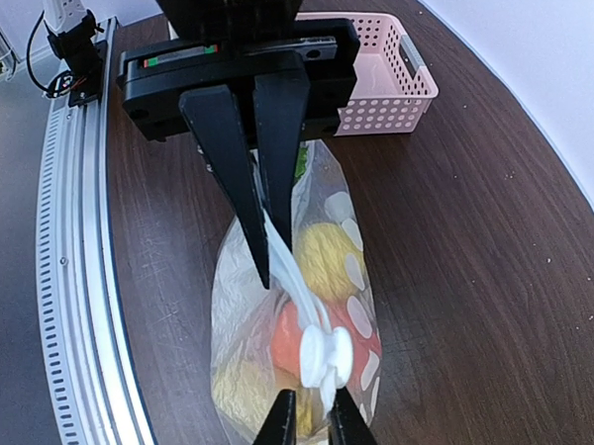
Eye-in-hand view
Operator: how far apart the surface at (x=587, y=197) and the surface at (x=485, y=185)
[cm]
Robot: The distance from the surface at (x=587, y=197) to the surface at (x=485, y=185) is 22.4 cm.
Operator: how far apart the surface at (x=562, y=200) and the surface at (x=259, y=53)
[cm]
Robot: The distance from the surface at (x=562, y=200) to the surface at (x=259, y=53) is 52.5 cm.
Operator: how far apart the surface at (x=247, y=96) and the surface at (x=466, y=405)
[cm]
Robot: The distance from the surface at (x=247, y=96) to the surface at (x=466, y=405) is 37.1 cm.
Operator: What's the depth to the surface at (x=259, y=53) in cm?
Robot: The estimated depth of the surface at (x=259, y=53) from the camera is 11.6 cm.
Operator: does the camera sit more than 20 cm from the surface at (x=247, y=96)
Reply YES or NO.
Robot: NO
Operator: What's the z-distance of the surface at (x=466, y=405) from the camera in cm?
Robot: Looking through the camera, the surface at (x=466, y=405) is about 30.1 cm away.
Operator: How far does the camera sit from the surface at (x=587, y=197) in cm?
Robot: From the viewpoint of this photo, the surface at (x=587, y=197) is 41.7 cm away.
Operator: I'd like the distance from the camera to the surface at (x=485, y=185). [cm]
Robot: The z-distance from the camera to the surface at (x=485, y=185) is 42.1 cm.
